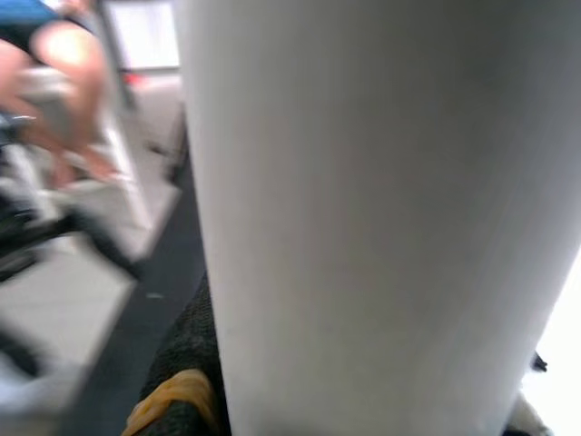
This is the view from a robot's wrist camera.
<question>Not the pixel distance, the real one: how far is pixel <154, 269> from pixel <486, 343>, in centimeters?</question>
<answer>Around 25.5 centimeters, point to point.</answer>
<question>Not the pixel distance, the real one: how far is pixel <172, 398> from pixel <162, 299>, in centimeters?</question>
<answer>Around 20.6 centimeters, point to point.</answer>
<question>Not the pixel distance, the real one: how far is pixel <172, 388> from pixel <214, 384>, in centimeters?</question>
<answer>Around 0.7 centimeters, point to point.</answer>
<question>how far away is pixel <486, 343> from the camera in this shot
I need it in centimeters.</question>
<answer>I'd say 5.3 centimeters.</answer>
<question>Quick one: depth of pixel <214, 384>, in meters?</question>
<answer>The depth is 0.063 meters.</answer>
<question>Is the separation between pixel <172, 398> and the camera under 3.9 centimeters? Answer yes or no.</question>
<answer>no</answer>
